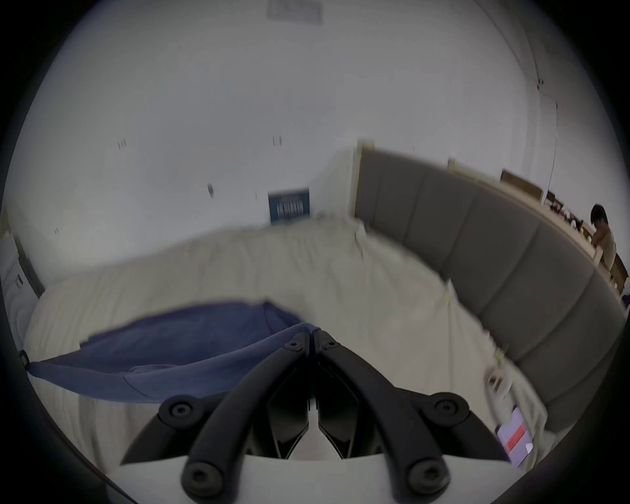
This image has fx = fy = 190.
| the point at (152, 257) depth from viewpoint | 21 in |
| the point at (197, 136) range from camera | 19 in |
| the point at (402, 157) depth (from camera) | 18 in |
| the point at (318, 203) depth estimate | 32 in |
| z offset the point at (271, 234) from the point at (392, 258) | 6 in |
